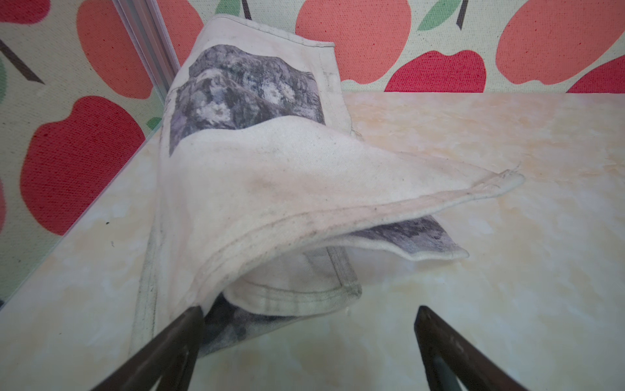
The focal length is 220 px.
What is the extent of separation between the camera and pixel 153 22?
351 millimetres

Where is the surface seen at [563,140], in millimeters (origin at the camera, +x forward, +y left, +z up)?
(286, -335, 62)

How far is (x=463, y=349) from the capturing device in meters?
0.069

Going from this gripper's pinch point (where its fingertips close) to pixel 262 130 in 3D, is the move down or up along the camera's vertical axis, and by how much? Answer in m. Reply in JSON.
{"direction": "up", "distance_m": 0.092}

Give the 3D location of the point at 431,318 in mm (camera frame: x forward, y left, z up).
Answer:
(84, -47, -46)

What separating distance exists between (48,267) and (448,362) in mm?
283

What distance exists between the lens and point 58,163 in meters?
0.267

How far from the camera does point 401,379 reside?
132 millimetres

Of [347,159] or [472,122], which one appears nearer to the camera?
[347,159]

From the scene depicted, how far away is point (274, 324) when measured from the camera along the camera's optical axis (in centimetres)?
14.9

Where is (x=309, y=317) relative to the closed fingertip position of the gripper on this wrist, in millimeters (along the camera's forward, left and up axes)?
(58, 0, -32)

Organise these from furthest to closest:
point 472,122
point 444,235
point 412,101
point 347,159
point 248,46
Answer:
point 412,101 → point 472,122 → point 248,46 → point 444,235 → point 347,159

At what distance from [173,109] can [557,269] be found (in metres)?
0.332

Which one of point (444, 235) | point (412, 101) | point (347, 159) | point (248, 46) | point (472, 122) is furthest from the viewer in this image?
point (412, 101)

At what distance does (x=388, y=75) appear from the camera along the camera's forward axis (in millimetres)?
393

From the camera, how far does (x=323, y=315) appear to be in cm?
15.5

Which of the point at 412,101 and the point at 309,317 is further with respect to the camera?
the point at 412,101

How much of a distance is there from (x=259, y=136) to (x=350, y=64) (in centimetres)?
30.6

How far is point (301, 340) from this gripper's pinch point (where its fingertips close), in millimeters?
66

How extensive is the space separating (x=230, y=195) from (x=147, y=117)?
1.276 feet

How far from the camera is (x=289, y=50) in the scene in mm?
311

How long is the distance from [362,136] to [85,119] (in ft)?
1.234

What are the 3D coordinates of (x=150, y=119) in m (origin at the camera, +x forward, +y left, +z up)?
(0.390, 0.281, 0.120)

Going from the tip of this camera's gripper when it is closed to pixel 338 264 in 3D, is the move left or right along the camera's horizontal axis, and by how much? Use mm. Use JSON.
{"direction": "right", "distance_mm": 23}

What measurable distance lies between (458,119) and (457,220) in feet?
0.620

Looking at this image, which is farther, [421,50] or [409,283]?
[421,50]

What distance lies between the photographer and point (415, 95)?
0.372 meters
